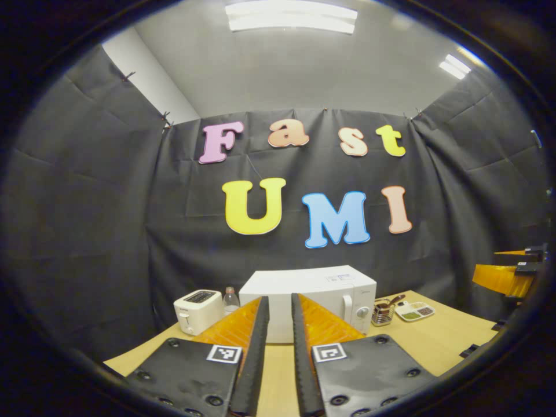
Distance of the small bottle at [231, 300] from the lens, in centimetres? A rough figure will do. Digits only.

64

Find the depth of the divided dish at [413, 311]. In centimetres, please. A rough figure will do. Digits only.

52

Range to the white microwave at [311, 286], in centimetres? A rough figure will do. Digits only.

53

